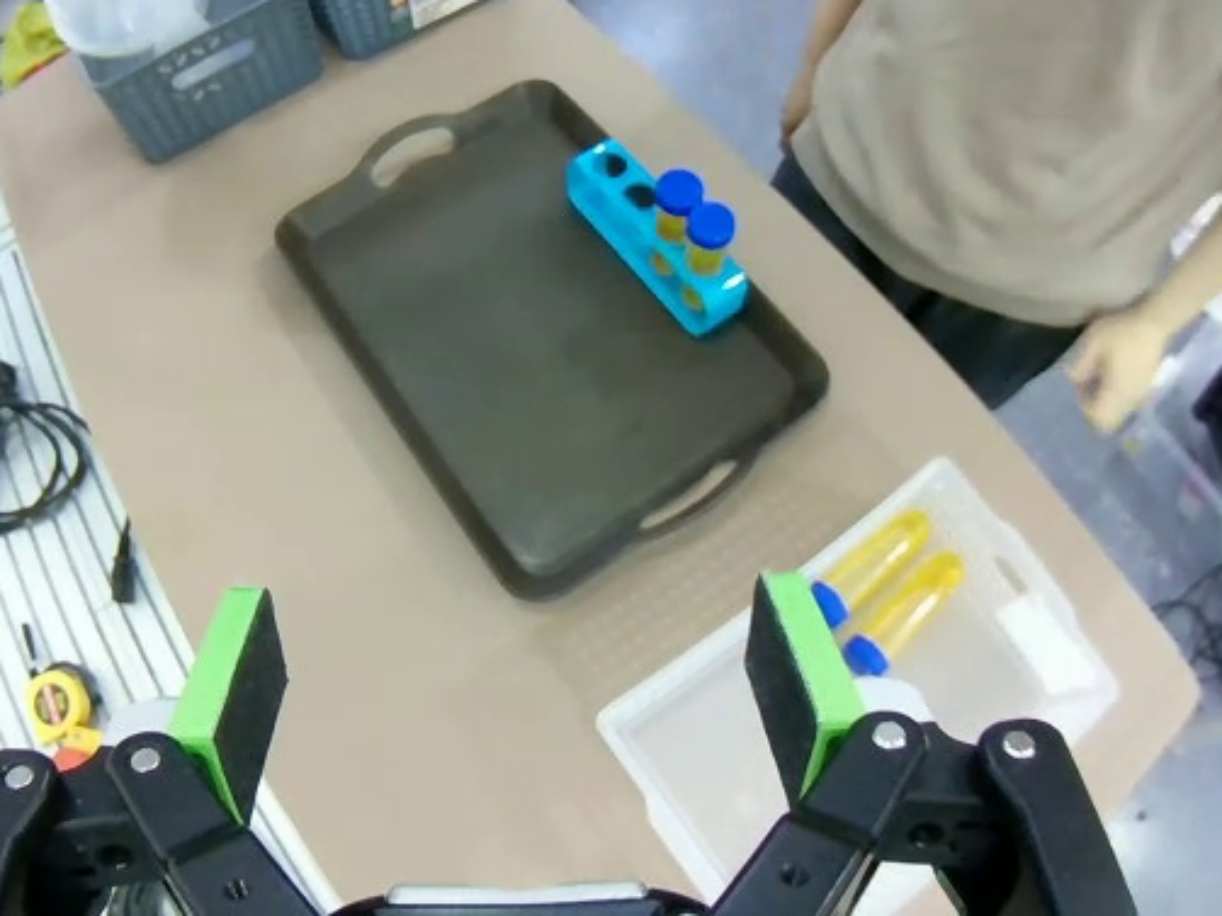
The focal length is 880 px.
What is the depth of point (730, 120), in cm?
195.7
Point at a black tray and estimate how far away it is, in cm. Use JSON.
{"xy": [574, 423], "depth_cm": 64.7}
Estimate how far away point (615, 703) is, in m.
0.51
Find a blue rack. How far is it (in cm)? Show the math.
Location: (611, 188)
Edge pixels: (579, 158), (729, 316)
Size in the image = √((729 - 579)² + (316 - 158)²) = 218 px
True size ≈ 17.2 cm
Depth = focal length × true size / size in the image = 880 × 17.2 / 218 = 69.4 cm
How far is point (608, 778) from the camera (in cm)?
53.2
